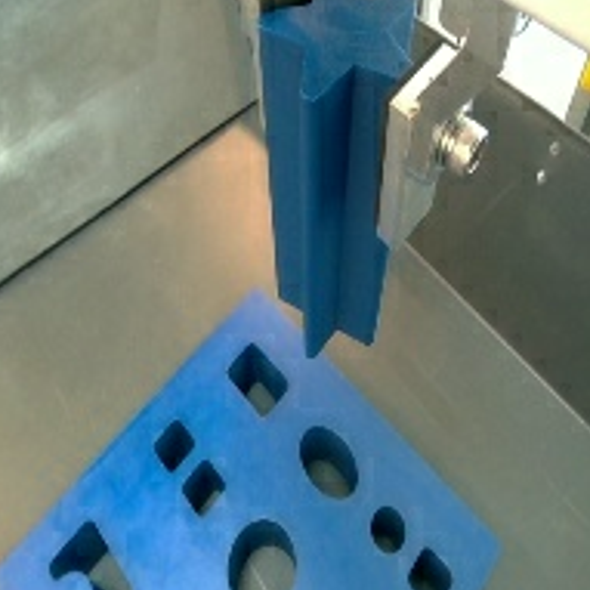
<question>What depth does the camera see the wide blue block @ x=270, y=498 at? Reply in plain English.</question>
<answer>330 millimeters or so.</answer>
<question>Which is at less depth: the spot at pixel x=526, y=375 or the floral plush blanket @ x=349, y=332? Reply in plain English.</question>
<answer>I can't spot any floral plush blanket.</answer>
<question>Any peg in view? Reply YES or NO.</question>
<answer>YES</answer>
